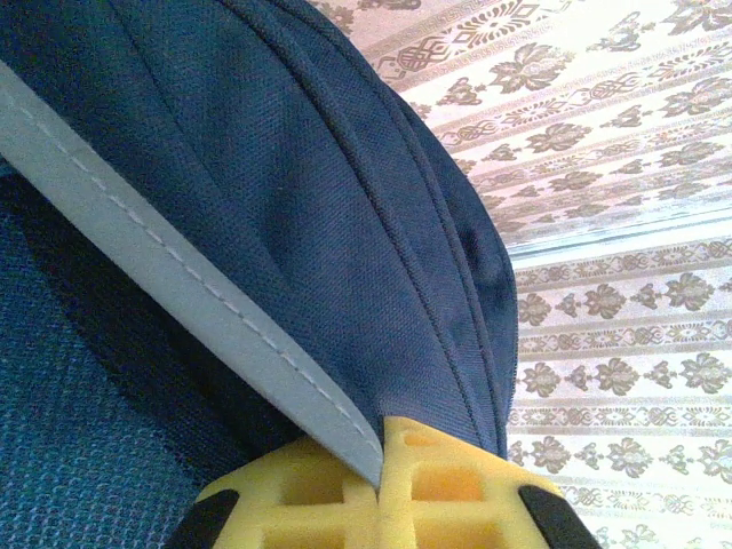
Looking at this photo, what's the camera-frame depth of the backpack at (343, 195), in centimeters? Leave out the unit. 10
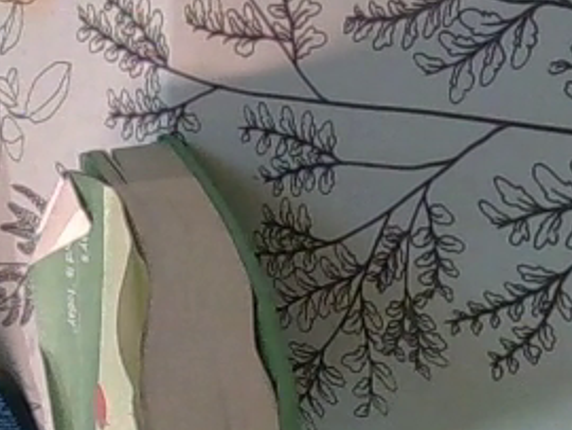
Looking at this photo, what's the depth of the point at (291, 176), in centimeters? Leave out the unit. 12
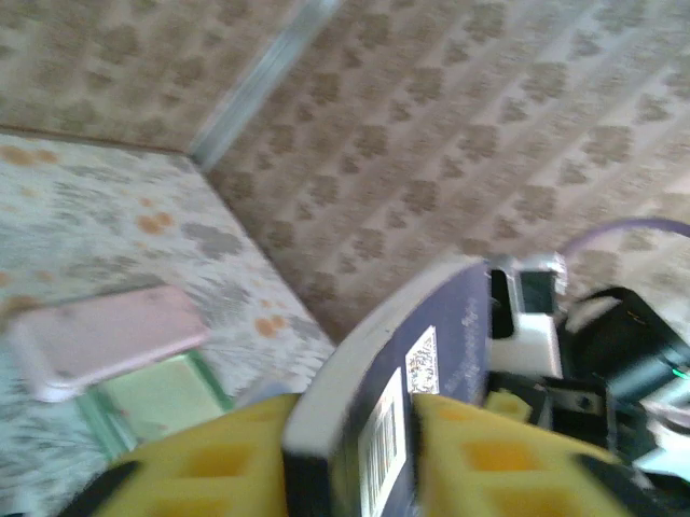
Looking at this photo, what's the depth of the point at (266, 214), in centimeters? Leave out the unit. 90
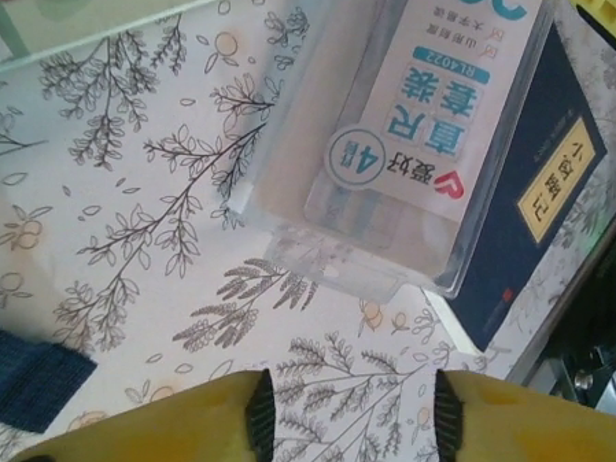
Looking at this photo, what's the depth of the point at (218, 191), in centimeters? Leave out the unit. 20
